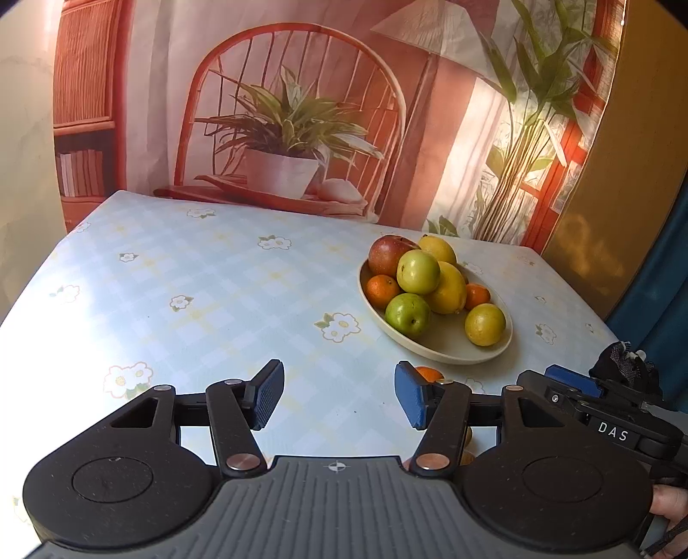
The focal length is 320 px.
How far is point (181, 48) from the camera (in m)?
0.36
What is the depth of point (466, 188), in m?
0.61
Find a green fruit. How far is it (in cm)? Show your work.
Location: (419, 268)
Edge pixels: (397, 268), (440, 275)
Apparent span = sqrt((440 - 397)^2 + (275 - 268)^2) = 44 px
Real span: about 4.2 cm
Depth = focal length * real span / apparent span = 320 * 4.2 / 44 = 30.5 cm
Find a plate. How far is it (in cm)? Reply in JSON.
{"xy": [445, 342], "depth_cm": 31.7}
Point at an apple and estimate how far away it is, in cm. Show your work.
Location: (385, 253)
Edge pixels: (373, 274), (402, 237)
Apparent span = sqrt((402 - 373)^2 + (274 - 237)^2) = 47 px
Real span: about 5.3 cm
Depth = focal length * real span / apparent span = 320 * 5.3 / 47 = 36.1 cm
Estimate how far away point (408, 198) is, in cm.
61.3
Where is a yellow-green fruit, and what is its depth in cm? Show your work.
Location: (447, 297)
Edge pixels: (439, 313), (457, 269)
Apparent span = sqrt((457 - 439)^2 + (313 - 269)^2) = 48 px
Real span: about 5.0 cm
Depth = focal length * real span / apparent span = 320 * 5.0 / 48 = 33.3 cm
